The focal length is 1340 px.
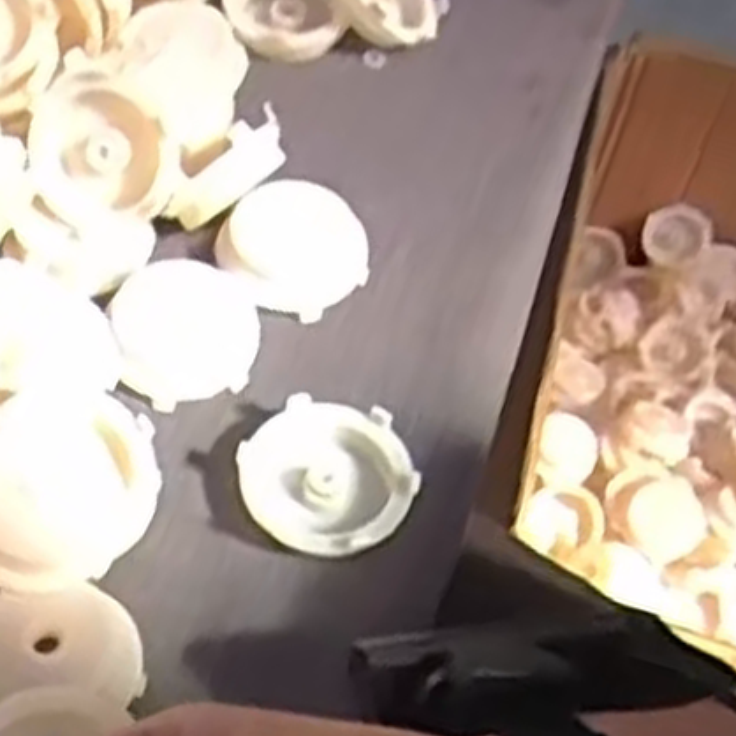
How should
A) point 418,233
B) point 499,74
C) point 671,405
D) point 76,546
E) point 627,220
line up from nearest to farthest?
point 76,546 < point 418,233 < point 499,74 < point 671,405 < point 627,220

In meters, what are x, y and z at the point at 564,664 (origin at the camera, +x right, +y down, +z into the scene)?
(0.050, 0.076, 0.346)

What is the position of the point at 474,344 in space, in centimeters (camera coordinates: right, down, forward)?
(3.8, -0.8, 49.0)

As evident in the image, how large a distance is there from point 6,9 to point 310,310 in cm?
16.3

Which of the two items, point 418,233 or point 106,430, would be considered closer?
point 106,430

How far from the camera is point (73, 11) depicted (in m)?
0.511

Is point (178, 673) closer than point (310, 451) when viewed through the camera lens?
Yes

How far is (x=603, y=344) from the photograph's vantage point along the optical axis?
1125mm

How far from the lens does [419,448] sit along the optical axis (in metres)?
0.446

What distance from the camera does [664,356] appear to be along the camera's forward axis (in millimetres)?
1108

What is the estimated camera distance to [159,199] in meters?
0.464

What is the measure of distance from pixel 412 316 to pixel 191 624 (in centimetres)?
14.8

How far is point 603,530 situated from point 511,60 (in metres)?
0.446

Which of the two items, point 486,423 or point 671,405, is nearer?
point 486,423

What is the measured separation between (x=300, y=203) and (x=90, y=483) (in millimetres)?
138

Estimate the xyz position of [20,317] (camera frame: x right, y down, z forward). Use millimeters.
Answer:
(-114, -17, 432)

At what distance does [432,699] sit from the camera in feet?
1.108

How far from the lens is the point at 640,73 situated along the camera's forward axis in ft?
3.199

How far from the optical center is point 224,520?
0.430 metres

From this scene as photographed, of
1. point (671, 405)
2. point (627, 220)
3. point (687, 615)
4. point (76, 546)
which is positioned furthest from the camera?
point (627, 220)

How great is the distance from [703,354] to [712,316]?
0.032 m

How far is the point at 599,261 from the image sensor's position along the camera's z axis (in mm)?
1198

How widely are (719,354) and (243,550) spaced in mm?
760
